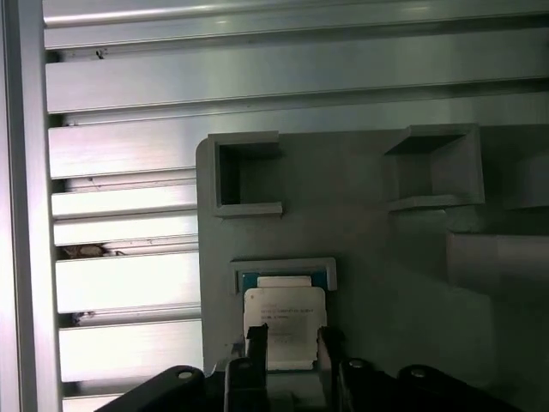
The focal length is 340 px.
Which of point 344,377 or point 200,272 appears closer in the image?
point 344,377

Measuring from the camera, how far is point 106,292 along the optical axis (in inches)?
7.81

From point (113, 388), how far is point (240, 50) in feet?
0.704

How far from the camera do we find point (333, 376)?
0.117 m

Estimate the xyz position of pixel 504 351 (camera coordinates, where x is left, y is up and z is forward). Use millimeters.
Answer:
(-131, -80, 191)

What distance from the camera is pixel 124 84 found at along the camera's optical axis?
0.203 m

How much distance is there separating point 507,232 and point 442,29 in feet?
0.419

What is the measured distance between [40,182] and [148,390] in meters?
0.164

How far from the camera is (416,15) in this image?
0.671ft

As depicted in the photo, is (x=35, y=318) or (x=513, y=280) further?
(x=35, y=318)

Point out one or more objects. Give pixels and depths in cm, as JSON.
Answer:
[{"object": "cpu", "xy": [285, 323], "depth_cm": 17.6}, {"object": "grey holder", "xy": [459, 175], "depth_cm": 16.6}]

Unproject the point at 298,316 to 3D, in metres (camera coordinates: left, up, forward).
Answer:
(-0.012, -0.055, 0.176)

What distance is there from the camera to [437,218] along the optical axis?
19.3 cm

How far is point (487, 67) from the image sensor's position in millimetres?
203

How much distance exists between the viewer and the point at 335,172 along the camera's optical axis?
0.194 meters

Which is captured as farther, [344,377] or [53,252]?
[53,252]

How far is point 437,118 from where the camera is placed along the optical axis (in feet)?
0.660

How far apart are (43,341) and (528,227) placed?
0.953ft
